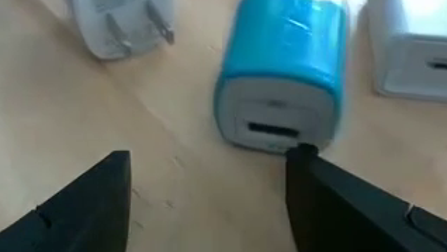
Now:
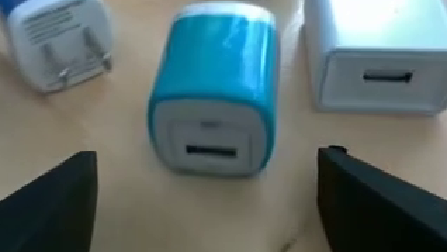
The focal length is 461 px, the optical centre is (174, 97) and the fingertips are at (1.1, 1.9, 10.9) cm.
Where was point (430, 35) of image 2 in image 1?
out of view
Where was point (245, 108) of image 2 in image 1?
[314, 90]
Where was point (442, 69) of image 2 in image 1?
out of view
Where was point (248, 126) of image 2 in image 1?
[314, 107]
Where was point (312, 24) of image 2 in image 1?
[377, 6]
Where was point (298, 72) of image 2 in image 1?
[359, 54]
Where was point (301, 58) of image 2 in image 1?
[363, 40]
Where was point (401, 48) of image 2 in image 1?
out of view
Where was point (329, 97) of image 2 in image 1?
[392, 83]
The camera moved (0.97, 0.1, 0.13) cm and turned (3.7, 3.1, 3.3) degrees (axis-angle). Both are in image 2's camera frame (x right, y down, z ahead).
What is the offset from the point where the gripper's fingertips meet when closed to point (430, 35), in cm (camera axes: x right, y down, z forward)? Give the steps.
In image 1: out of view, so can't triangulate
Depth ≈ 11.4 cm
Right of the camera = (x - centre x) · depth / focal length = (430 - 174) · 11.4 / 461 = 6.3 cm
Down from the camera = (y - centre y) · depth / focal length = (35 - 97) · 11.4 / 461 = -1.5 cm
From the fingertips = (right, down, depth) - fingertips = (6.3, -1.5, 11.4) - (1.1, 1.9, 10.9) = (5.2, -3.4, 0.5) cm
Between the fingers? no
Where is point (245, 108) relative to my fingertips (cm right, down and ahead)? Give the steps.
In image 1: (314, 90)
Lens distortion: small
Without the rotation = (314, 90) rotated by (-3.7, -3.1, -3.3) degrees = (287, 112)
Shift in x = 287 - 245 = 42 px
Pixels from centre = 287 - 174 = 113 px
Depth = (focal length · move right - pixels from centre · move ahead) / shift = (461 · 0.97 - 113 · 0.13) / 42 = (447.17 - 14.69) / 42 = 432.48 / 42 = 10.3 cm
Right of the camera = (x - centre x) · depth / focal length = (245 - 174) · 10.3 / 461 = 1.6 cm
Down from the camera = (y - centre y) · depth / focal length = (108 - 97) · 10.3 / 461 = 0.2 cm
From the fingertips = (right, down, depth) - fingertips = (1.6, 0.2, 10.3) - (1.1, 1.9, 10.9) = (0.5, -1.7, -0.6) cm
Between the fingers? maybe
